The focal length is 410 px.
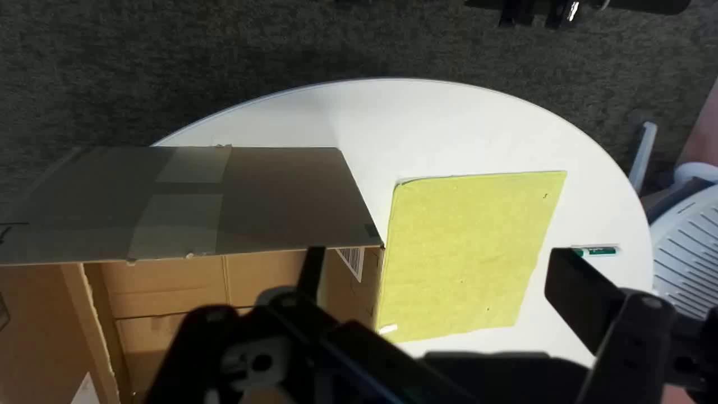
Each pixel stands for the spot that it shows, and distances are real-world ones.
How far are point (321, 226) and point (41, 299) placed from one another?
33.0cm

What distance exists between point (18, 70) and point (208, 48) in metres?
0.512

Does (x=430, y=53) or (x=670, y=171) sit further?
(x=670, y=171)

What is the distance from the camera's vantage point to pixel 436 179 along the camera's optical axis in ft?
2.201

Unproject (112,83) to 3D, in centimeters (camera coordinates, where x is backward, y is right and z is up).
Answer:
(-120.1, -72.3, 35.2)

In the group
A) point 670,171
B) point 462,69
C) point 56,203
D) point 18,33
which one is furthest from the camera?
point 670,171

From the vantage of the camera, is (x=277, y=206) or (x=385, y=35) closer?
(x=277, y=206)

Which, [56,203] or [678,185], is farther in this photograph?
[678,185]

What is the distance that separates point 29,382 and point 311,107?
0.445m

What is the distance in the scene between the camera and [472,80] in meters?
1.421

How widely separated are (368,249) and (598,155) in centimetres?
50.8

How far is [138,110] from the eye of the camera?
1.254 m

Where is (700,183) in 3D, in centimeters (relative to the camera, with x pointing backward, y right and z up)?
(-134.3, 110.8, 6.8)

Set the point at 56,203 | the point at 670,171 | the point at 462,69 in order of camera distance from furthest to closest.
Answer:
1. the point at 670,171
2. the point at 462,69
3. the point at 56,203

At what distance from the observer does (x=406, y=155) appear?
0.641m

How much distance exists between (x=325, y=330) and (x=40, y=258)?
0.334 m

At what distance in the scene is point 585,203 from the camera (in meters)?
0.757

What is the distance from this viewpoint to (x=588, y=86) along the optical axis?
59.23 inches

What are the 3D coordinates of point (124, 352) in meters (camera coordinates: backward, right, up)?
(-0.707, -0.404, -0.254)

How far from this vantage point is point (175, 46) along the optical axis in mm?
1184

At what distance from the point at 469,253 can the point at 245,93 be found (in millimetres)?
893

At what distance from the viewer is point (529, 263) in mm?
805

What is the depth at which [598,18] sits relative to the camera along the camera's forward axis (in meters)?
1.379
